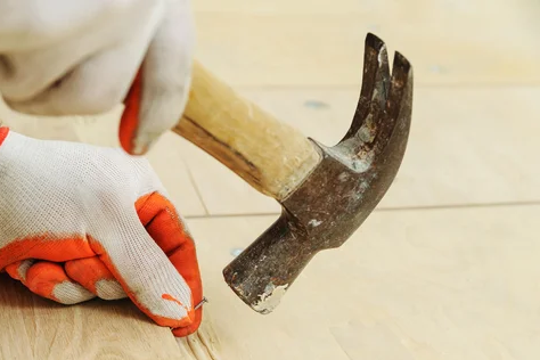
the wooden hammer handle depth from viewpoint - 27 inches
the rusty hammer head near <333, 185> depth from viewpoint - 28 inches
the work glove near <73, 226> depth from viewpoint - 30 inches
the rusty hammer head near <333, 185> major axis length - 6 inches
